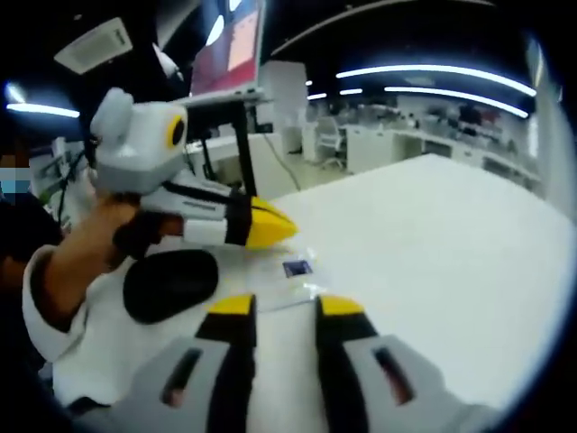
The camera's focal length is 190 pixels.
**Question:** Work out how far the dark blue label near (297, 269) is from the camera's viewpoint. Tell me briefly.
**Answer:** Looks like 168 mm.

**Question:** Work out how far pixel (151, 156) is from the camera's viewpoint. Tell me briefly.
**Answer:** Looks like 100 mm.

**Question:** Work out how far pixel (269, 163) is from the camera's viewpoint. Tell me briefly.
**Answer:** Looks like 1810 mm.

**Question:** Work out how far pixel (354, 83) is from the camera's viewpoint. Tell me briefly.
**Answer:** Looks like 3954 mm.

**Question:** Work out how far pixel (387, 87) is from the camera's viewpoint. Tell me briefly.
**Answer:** Looks like 3581 mm.

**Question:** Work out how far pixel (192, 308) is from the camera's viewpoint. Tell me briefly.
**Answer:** Looks like 130 mm.

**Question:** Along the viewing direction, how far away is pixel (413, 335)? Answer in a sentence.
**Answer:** It's roughly 88 mm from the lens.

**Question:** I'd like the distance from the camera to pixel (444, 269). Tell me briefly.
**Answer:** 130 mm from the camera.

